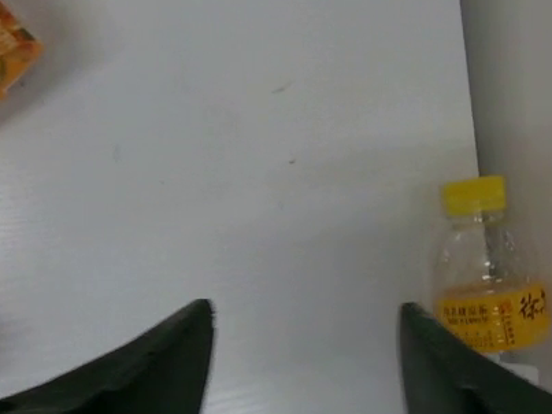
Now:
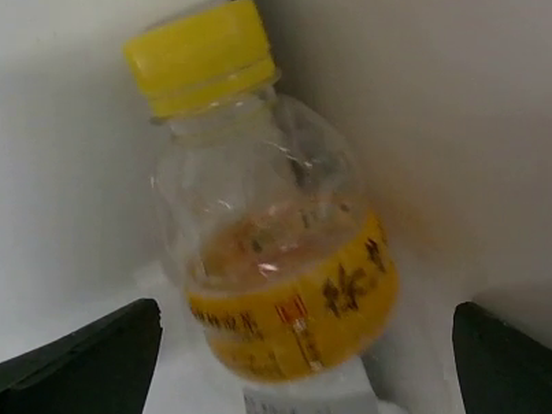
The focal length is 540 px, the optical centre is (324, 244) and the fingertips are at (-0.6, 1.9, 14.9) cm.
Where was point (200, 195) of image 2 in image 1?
[460, 251]
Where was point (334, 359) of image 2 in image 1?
[520, 342]
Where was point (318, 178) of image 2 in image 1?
[521, 256]
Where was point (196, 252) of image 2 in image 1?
[453, 275]
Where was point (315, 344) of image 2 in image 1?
[512, 329]
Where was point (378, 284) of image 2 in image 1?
[543, 312]
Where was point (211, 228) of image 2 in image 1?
[463, 266]
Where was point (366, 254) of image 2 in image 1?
[541, 294]
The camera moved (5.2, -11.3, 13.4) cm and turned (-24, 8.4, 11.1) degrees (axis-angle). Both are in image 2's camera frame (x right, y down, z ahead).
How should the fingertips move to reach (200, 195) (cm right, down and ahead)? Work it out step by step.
Match in image 1: (460, 251)
Lens distortion: small
Without the rotation = (460, 251) rotated by (24, -8.4, -11.1) degrees = (362, -5)
Shift in y = -5 - 195 = -200 px
Pixels from centre = -5 - 244 = -249 px
Depth = (focal length × move down - pixels from centre × move ahead) / shift = (540 × (-11.3) - (-249) × 13.4) / (-200) = (-6102 - (-3336.6)) / (-200) = -2765.4 / (-200) = 13.8 cm
Right of the camera = (x - centre x) × depth / focal length = (200 - 324) × 13.8 / 540 = -3.2 cm
Down from the camera = (y - centre y) × depth / focal length = (195 - 244) × 13.8 / 540 = -1.3 cm
Offset = (right, down, depth) - fingertips = (-3.2, -1.3, 13.8) - (-0.6, 1.9, 14.9) = (-2.6, -3.2, -1.1) cm
Would closing now pinch that exact spot? no
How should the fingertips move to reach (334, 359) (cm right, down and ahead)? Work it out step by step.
Match in image 1: (520, 342)
Lens distortion: small
Without the rotation = (520, 342) rotated by (24, -8.4, -11.1) degrees = (430, 82)
Shift in y = 82 - 359 = -277 px
Pixels from centre = 82 - 244 = -162 px
Depth = (focal length × move down - pixels from centre × move ahead) / shift = (540 × (-11.3) - (-162) × 13.4) / (-277) = (-6102 - (-2170.8)) / (-277) = -3931.2 / (-277) = 14.2 cm
Right of the camera = (x - centre x) × depth / focal length = (334 - 324) × 14.2 / 540 = 0.3 cm
Down from the camera = (y - centre y) × depth / focal length = (359 - 244) × 14.2 / 540 = 3.0 cm
Offset = (right, down, depth) - fingertips = (0.3, 3.0, 14.2) - (-0.6, 1.9, 14.9) = (0.9, 1.1, -0.7) cm
Would closing now pinch that exact spot? yes
